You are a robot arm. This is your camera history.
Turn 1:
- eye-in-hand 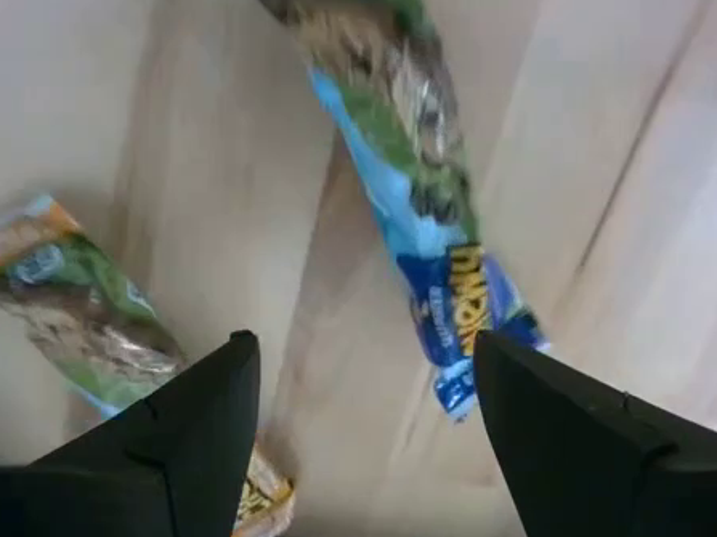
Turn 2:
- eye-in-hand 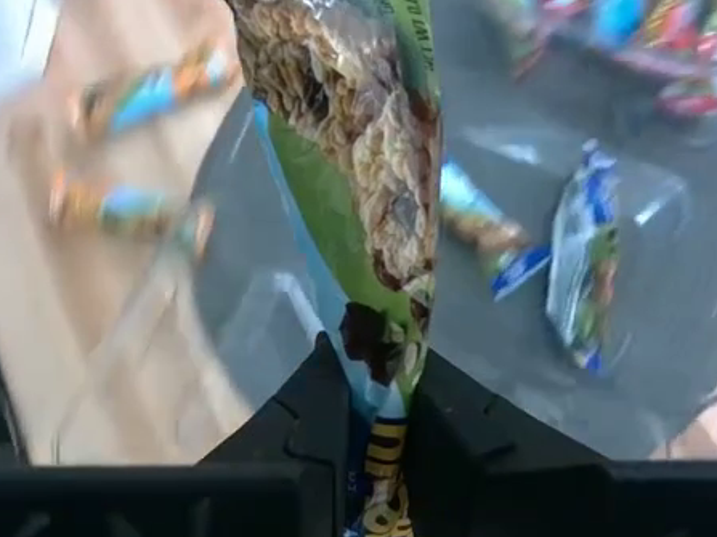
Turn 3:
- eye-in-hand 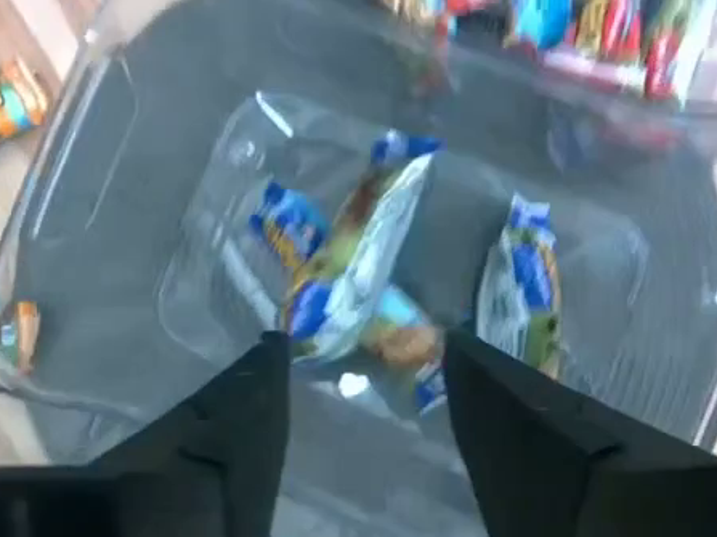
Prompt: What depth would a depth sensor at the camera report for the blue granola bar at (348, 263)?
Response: Depth: 233 millimeters.

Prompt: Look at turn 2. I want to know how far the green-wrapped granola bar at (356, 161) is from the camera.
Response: 77 millimeters.

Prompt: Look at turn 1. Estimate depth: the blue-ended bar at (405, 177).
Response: Close to 126 millimeters.

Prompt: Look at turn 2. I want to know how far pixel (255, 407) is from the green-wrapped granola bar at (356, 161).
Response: roughly 299 millimeters

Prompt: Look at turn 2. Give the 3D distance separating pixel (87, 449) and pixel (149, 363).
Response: Roughly 74 millimeters.

